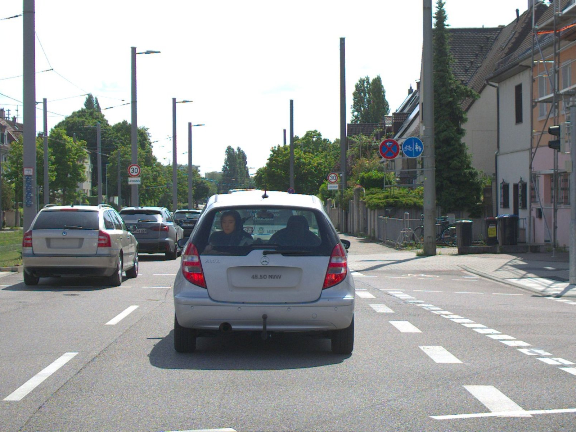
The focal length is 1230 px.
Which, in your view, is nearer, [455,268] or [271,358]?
[271,358]

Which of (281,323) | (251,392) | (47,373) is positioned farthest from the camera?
(281,323)

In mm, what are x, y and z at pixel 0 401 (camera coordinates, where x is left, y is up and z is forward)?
(2031, -1305, 8691)

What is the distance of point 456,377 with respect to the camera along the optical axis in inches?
408

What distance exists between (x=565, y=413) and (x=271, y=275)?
3323mm

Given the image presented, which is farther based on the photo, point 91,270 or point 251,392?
point 91,270

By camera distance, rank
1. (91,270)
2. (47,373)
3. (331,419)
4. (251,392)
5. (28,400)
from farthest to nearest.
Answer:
(91,270) > (47,373) > (251,392) > (28,400) > (331,419)

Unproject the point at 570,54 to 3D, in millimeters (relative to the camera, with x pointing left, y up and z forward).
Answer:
(-7283, 4138, 31942)

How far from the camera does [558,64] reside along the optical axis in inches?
1532

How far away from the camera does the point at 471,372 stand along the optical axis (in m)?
10.7

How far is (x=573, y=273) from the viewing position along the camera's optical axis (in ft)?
87.7

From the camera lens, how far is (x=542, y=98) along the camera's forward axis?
4137cm

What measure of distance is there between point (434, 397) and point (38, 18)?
80.1 ft

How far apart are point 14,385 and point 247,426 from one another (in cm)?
251

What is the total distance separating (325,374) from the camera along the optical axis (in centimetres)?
1051

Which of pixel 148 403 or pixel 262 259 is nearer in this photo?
pixel 148 403

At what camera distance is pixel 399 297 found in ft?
65.8

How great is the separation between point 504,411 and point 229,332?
3504 millimetres

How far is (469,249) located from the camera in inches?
1376

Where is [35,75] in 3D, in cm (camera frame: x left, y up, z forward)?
(650, 358, 3163)

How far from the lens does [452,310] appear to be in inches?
686

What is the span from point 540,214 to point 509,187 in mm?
6224

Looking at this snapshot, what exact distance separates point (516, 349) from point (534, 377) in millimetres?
2252
